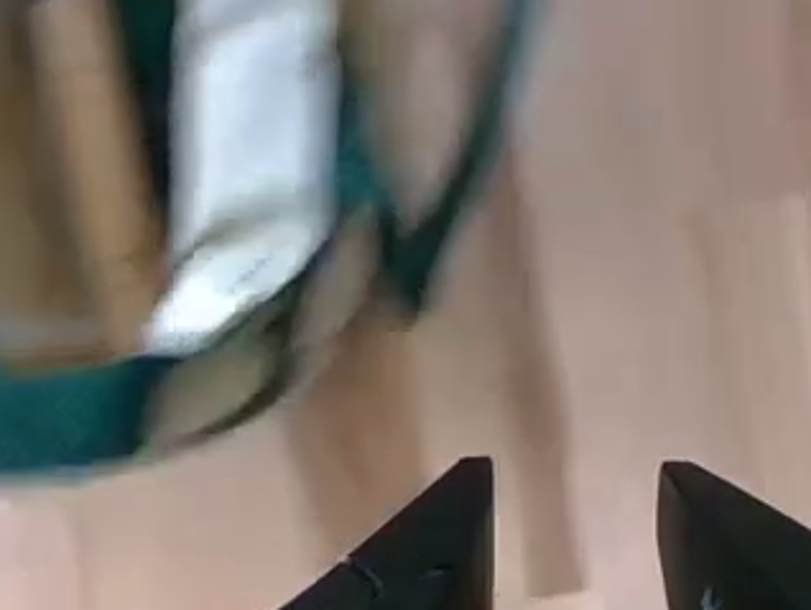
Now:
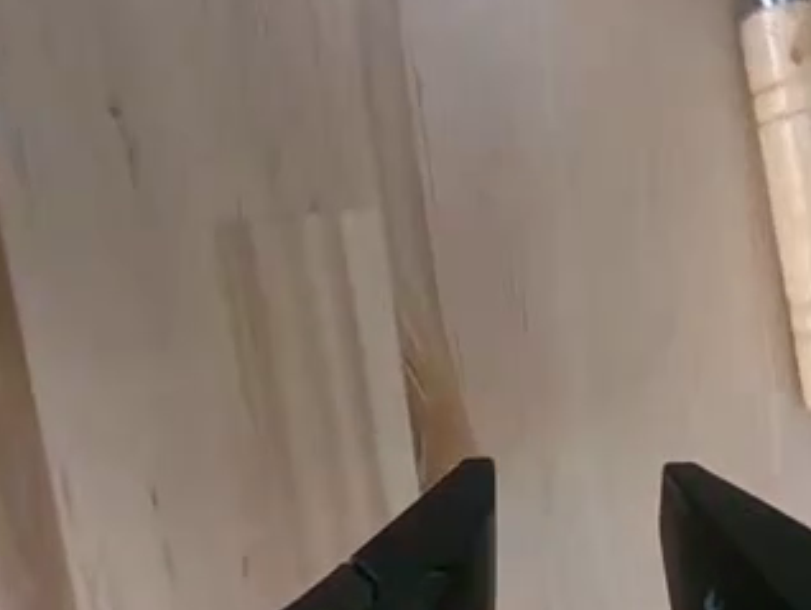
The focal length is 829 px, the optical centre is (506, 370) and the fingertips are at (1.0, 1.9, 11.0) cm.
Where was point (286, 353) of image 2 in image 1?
[740, 318]
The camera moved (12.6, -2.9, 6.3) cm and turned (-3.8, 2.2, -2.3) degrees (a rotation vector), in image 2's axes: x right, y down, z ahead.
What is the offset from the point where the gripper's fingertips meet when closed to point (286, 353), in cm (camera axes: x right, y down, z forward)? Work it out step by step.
Same point in image 1: (740, 318)
Lens distortion: small
With the camera's turn undone = (740, 318) rotated by (3.8, -2.2, 2.3) degrees = (710, 272)
Parallax in x = 710 - 286 = 424 px
Pixels from centre = 710 - 506 = 204 px
Depth = (focal length × move right - pixels from centre × move ahead) / parallax = (829 × 12.6 - 204 × 6.3) / 424 = (10445.4 - 1285.2) / 424 = 9160.2 / 424 = 21.6 cm
Right of the camera = (x - centre x) × depth / focal length = (286 - 506) × 21.6 / 829 = -5.7 cm
Down from the camera = (y - centre y) × depth / focal length = (353 - 370) × 21.6 / 829 = -0.4 cm
From the fingertips = (right, down, depth) - fingertips = (-5.7, -0.4, 21.6) - (1.0, 1.9, 11.0) = (-6.7, -2.3, 10.6) cm
Between the fingers? no
